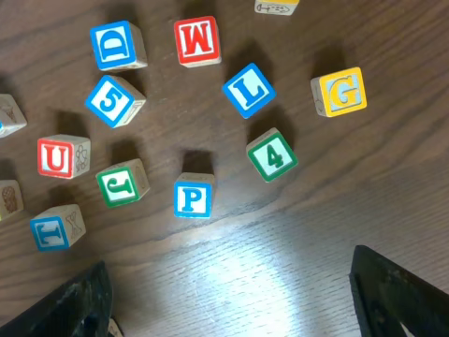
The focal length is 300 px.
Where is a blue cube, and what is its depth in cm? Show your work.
Position in the image: (117, 41)
Edges: (113, 24), (123, 69)
Apparent size = sqrt((123 - 113)**2 + (69 - 24)**2) = 46 px
Actual size ~ 3.3 cm
Depth = focal length * actual size / apparent size = 300 * 3.3 / 46 = 21.5 cm
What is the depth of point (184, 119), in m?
0.26
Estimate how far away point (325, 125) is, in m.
0.25
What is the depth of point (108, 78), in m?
0.23
